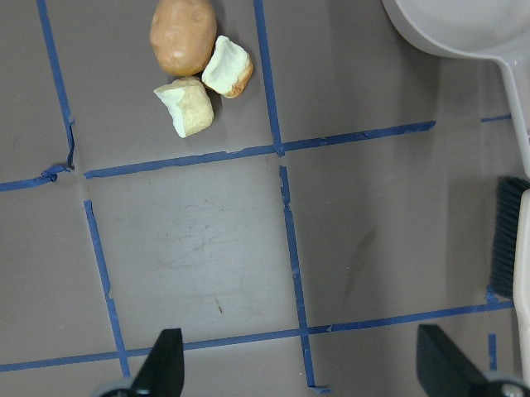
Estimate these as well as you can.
In the gripper's forward direction, the gap from the tips to the handle near column 516, row 68 measures 24 centimeters.
With respect to the gripper tips, the lateral displacement of the handle near column 516, row 68 is 23 centimeters right.
The vertical component of the handle near column 516, row 68's offset from the gripper axis, in the wrist image, is 16 centimeters up.
